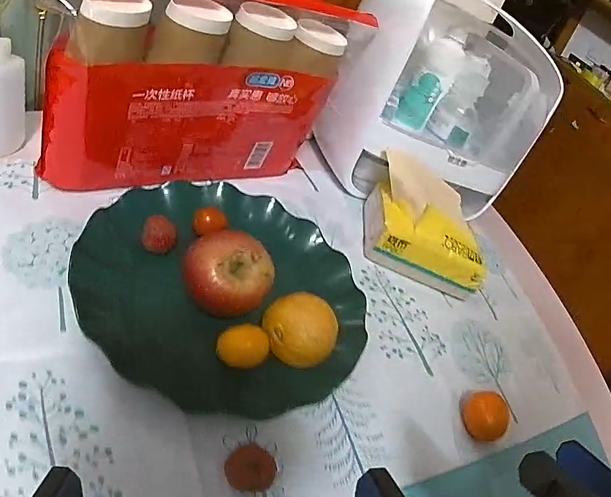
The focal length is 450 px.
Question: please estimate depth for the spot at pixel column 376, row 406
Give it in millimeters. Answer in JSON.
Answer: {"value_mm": 344}

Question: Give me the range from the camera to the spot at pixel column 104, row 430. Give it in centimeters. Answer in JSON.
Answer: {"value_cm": 24.3}

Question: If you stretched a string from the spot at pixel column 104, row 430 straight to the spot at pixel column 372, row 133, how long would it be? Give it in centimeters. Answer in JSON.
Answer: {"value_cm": 39.5}

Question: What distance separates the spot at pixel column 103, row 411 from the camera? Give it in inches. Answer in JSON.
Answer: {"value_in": 9.9}

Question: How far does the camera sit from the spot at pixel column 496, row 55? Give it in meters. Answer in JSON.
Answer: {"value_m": 0.551}

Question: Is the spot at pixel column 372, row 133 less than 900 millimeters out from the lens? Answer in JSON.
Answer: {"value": true}

